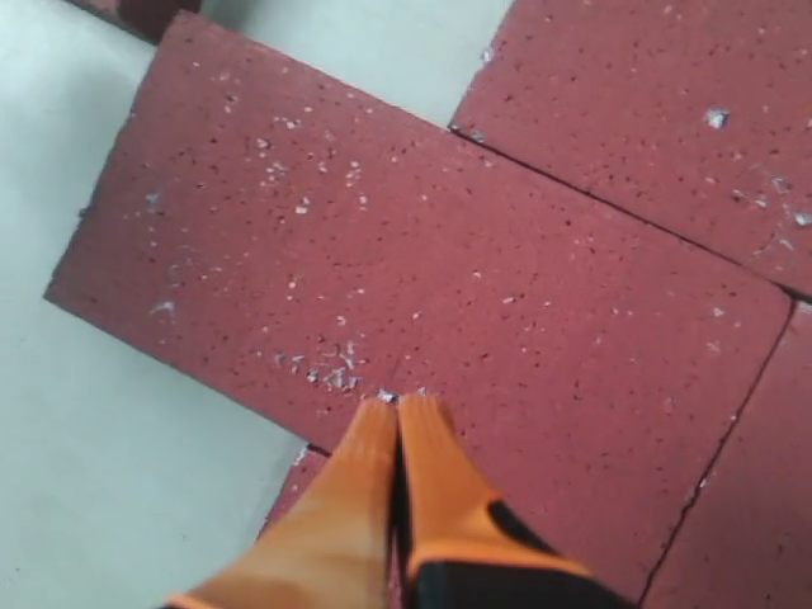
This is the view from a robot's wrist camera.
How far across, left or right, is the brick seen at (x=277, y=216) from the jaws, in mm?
44 to the left

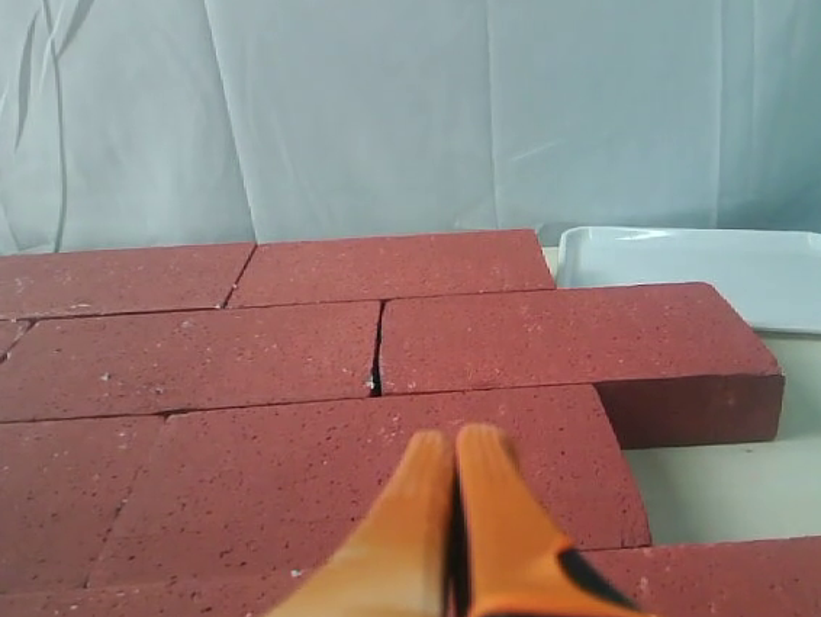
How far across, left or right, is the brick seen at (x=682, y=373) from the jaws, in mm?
132 to the right

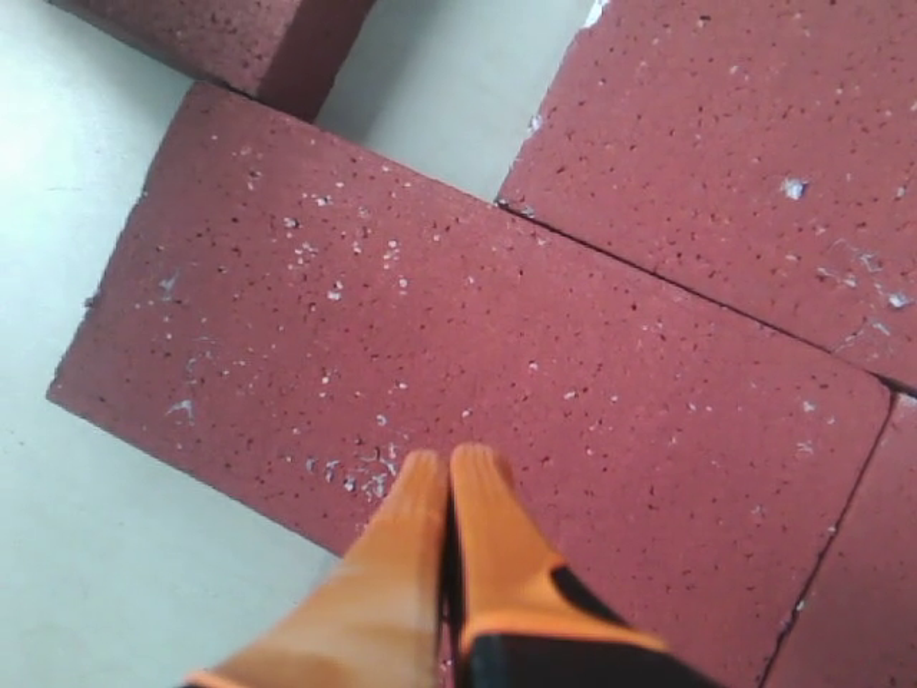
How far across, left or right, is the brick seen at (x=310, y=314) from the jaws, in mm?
45 to the left

